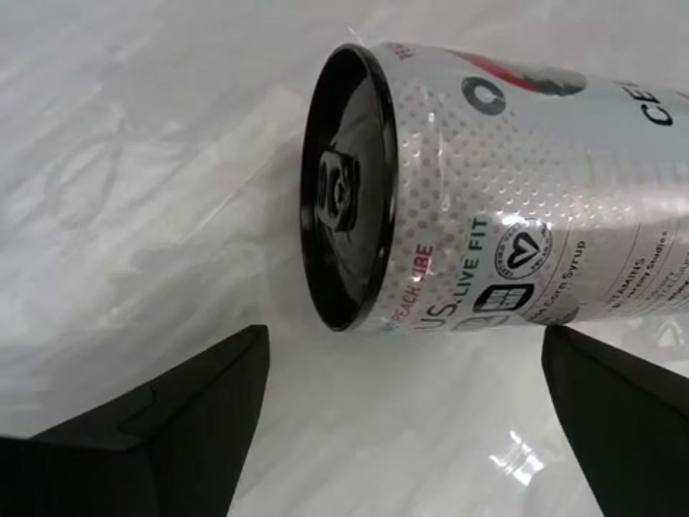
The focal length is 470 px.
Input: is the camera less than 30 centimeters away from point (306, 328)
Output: yep
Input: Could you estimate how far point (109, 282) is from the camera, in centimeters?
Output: 10.7 centimeters
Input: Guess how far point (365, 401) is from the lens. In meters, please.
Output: 0.125 meters
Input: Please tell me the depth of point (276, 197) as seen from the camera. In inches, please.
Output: 4.8 inches
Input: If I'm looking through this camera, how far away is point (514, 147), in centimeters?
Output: 7.8 centimeters
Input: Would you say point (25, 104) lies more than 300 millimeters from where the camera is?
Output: nope
